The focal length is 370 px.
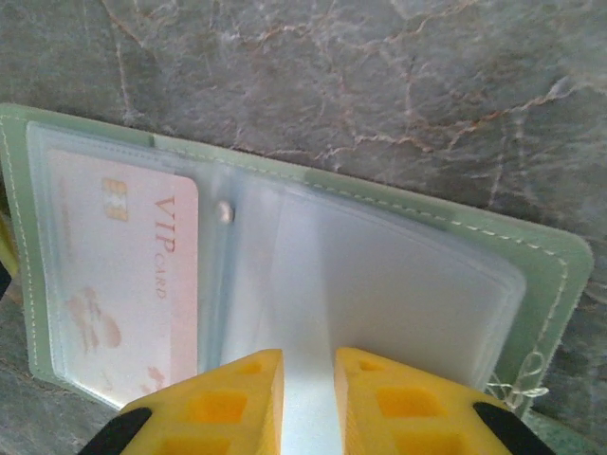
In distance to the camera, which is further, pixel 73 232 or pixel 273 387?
pixel 73 232

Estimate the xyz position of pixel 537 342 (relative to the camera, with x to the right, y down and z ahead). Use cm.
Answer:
(4.8, 2.5, 7.7)

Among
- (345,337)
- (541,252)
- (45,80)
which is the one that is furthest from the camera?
(45,80)

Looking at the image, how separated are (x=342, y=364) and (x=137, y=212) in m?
0.071

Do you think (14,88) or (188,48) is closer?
(188,48)

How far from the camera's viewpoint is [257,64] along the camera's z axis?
8.6 centimetres

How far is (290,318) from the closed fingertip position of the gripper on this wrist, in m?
0.012

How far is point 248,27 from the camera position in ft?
0.278

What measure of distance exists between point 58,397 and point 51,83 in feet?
0.436

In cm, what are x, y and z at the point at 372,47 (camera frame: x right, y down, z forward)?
(1.3, -3.6, 7.6)

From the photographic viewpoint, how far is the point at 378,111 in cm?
7.8

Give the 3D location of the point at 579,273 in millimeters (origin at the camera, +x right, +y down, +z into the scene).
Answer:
(53, 10, 71)

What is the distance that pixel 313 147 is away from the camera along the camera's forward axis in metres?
0.086

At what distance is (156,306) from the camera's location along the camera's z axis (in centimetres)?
11.3

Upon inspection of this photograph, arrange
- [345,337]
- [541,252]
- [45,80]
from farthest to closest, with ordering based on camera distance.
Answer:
[45,80]
[345,337]
[541,252]

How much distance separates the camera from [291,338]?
0.099 m

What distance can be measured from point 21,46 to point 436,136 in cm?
12.8

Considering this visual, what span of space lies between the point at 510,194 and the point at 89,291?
127 millimetres

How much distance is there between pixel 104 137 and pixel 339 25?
7.4 cm

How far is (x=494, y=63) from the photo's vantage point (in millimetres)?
68

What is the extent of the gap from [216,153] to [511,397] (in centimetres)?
9.0

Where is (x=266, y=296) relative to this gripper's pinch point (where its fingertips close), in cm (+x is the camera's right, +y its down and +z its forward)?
(-1.1, -1.6, 0.5)

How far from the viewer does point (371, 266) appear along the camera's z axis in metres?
0.086

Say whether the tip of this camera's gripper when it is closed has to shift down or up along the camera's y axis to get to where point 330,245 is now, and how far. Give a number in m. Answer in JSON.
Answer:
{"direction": "up", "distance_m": 0.030}

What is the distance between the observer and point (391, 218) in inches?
3.21

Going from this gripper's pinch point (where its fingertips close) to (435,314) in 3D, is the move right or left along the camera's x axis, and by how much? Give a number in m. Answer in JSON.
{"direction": "right", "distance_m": 0.028}

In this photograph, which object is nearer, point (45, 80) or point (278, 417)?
point (278, 417)
